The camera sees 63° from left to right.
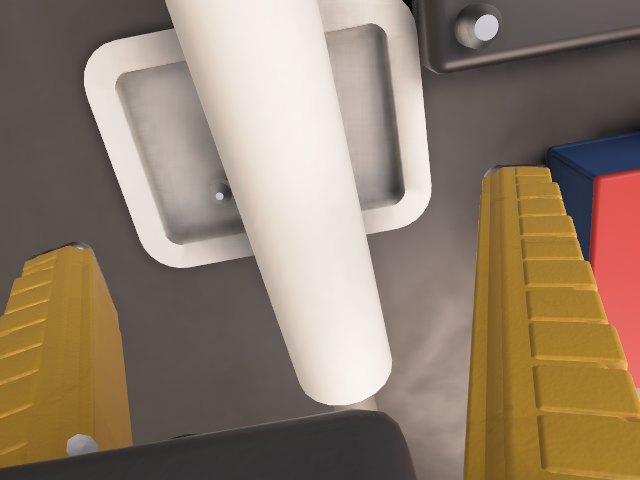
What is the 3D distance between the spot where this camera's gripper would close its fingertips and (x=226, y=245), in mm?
133

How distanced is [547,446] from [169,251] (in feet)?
0.839

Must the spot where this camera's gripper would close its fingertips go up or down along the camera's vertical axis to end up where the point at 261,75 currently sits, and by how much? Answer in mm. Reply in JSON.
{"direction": "up", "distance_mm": 60}

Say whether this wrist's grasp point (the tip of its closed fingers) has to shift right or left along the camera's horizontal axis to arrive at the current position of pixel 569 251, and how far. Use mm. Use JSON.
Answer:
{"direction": "right", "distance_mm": 60}

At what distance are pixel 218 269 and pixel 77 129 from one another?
0.364 ft

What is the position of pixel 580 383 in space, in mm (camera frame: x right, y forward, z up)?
(37, 74, -20)

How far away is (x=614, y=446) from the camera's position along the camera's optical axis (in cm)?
6.4

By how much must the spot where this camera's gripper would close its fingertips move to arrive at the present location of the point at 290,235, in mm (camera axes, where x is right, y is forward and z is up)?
(-4, 56, 3)

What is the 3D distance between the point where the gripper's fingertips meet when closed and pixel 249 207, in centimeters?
6.2

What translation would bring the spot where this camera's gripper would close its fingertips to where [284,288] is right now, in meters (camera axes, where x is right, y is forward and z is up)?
(-0.008, 0.076, -0.022)

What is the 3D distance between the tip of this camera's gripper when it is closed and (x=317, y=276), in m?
0.070

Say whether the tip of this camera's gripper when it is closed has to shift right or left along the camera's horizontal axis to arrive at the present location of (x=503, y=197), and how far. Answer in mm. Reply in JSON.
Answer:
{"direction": "right", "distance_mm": 57}

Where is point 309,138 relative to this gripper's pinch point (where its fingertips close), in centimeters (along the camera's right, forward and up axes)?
(0.5, 3.7, 4.1)

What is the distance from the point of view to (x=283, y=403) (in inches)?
14.53

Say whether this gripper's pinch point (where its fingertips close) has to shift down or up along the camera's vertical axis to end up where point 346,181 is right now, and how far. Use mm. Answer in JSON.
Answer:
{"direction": "up", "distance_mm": 26}

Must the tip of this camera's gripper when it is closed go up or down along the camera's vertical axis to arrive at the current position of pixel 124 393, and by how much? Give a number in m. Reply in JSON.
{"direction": "down", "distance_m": 0.037}

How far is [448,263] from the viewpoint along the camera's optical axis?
327 mm

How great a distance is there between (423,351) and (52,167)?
0.257 metres

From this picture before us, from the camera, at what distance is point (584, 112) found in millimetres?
290

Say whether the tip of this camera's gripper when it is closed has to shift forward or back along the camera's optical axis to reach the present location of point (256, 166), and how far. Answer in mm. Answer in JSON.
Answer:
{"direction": "forward", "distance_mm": 40}
